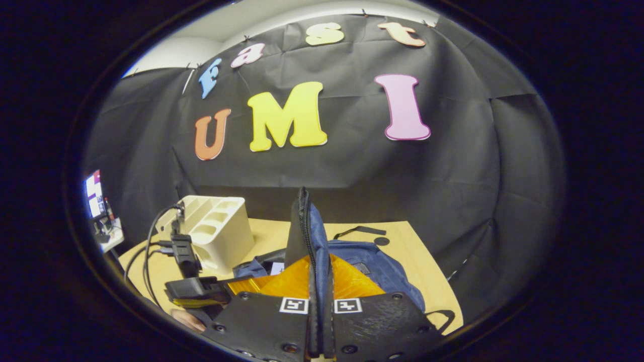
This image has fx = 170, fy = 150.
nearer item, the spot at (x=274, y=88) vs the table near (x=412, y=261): The table near (x=412, y=261).
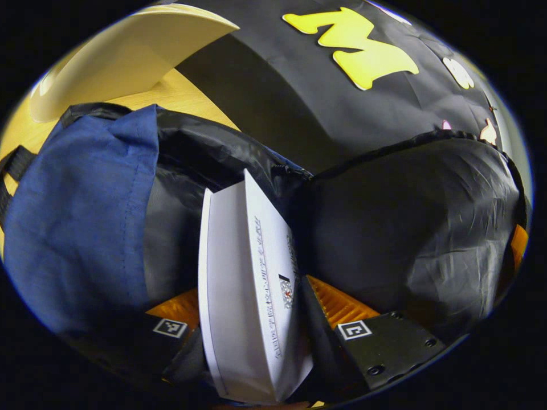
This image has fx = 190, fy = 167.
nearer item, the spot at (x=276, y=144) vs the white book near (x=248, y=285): The white book near (x=248, y=285).
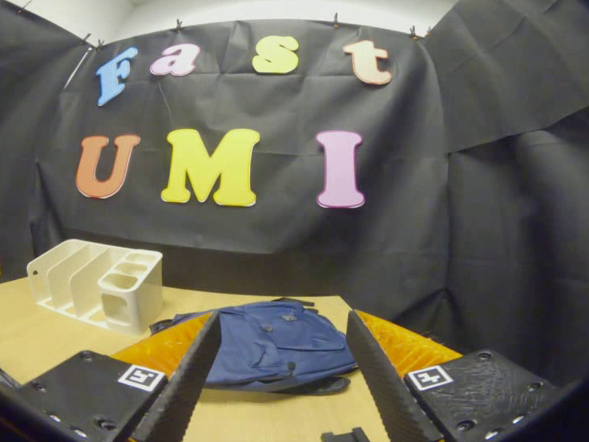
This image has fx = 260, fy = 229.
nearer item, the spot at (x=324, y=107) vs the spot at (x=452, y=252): The spot at (x=452, y=252).
